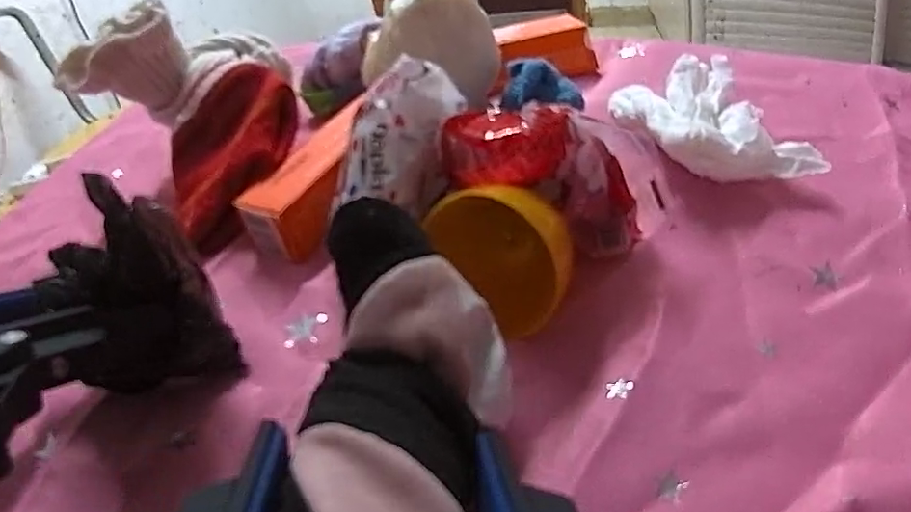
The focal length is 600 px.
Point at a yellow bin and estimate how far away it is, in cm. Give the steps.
Pixel: (503, 236)
Edge pixels: (465, 190), (558, 306)
Size in pixels = sqrt((558 - 465)**2 + (306 - 190)**2) = 149 px
Actual size ~ 3.9 cm
Distance from the camera = focal length * actual size / size in pixels = 600 * 3.9 / 149 = 15.7 cm
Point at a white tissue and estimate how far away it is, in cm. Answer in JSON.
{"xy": [717, 141], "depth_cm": 17.0}
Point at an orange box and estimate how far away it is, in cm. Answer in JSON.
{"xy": [283, 210], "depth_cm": 20.0}
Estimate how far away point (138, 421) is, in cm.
17.0
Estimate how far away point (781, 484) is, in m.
0.109
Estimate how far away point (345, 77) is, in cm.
27.1
